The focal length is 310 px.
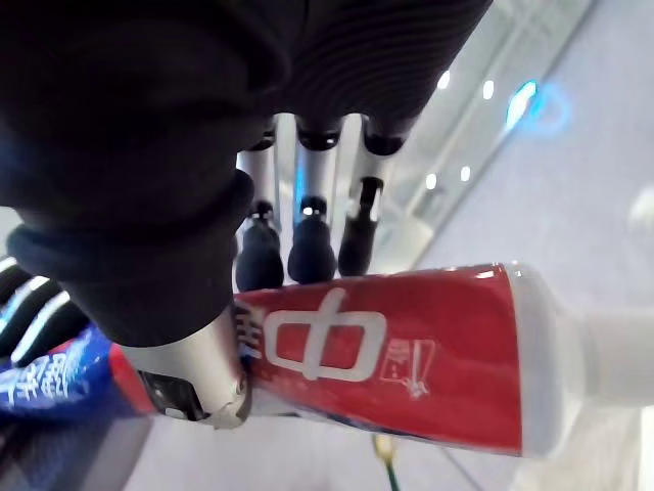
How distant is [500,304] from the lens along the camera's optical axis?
0.075 metres

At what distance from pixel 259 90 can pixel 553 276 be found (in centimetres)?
50.7

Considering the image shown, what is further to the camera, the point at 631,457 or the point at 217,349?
the point at 631,457

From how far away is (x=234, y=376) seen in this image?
0.300 feet

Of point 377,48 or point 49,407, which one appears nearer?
point 377,48

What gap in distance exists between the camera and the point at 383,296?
8.8 cm

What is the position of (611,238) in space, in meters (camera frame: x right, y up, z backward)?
(0.356, 0.020, -0.371)

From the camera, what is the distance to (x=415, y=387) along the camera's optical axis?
3.16 inches

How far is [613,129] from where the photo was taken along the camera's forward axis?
0.347 m

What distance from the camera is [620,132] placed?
343 mm

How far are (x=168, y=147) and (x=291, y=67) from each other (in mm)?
27

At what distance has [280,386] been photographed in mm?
93

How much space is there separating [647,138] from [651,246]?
0.120 metres

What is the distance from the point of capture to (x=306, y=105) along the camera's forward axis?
0.237 ft

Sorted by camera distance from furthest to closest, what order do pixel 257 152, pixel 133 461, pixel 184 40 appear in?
pixel 133 461
pixel 257 152
pixel 184 40

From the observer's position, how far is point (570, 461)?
25.5 cm

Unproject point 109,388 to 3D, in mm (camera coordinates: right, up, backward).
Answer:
(-79, -50, -117)

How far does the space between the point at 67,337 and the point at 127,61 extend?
0.148m

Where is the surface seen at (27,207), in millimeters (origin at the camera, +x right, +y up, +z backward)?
(-47, 8, -50)

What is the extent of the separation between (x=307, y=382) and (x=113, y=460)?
16.1 cm

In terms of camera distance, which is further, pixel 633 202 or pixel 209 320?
pixel 633 202

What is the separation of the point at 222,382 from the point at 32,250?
2.17 inches

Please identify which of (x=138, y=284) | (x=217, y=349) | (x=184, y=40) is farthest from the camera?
(x=217, y=349)
